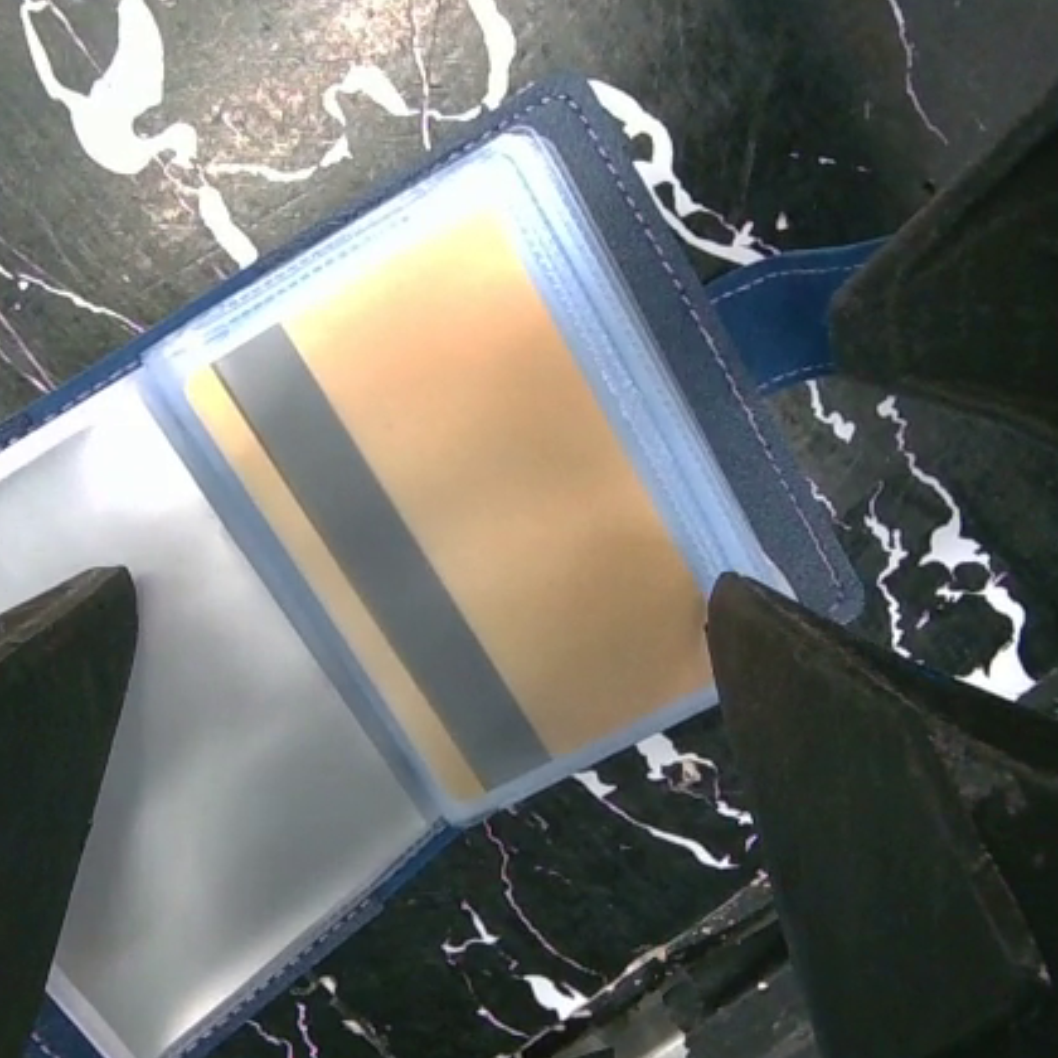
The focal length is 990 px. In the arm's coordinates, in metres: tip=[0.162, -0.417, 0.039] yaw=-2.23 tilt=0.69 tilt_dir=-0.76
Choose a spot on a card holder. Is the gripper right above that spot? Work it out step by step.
Card holder: pixel (426, 489)
Spot straight below the gripper: (415, 583)
Offset right in the picture ≈ 0.001 m
Offset up in the picture ≈ 0.015 m
Picture right, in the arm's axes = (cos(yaw), sin(yaw)) = (cos(-2.23), sin(-2.23)) = (-0.612, -0.790)
Picture up, in the arm's axes = (-sin(yaw), cos(yaw)) = (0.790, -0.612)
Move = offset right · picture right + offset up · picture up = 0.001 · (-0.612, -0.790) + 0.015 · (0.790, -0.612) = (0.011, -0.010) m
Goal = tip + move = (0.162, -0.417) + (0.011, -0.010) = (0.173, -0.427) m
Length of the move = √(0.011² + (-0.010)²) = 0.015 m
Lined up (within 0.02 m)? 0.015 < 0.02, so yes
